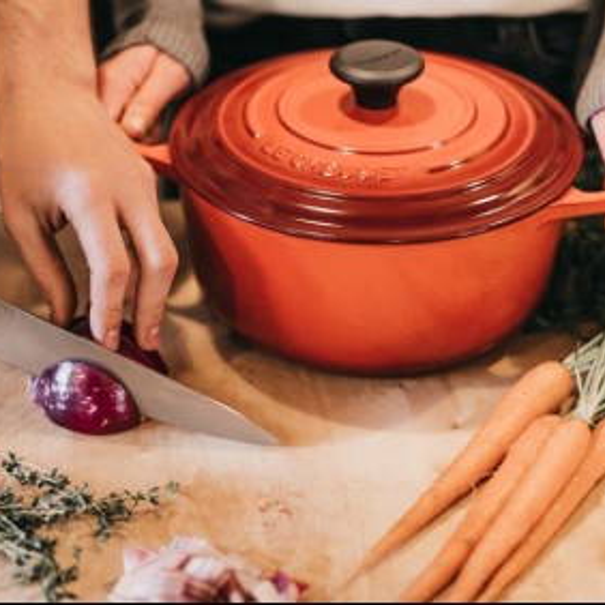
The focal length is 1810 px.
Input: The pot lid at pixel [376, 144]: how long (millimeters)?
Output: 241 mm, roughly.
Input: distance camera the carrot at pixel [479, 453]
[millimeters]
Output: 1040 mm from the camera.
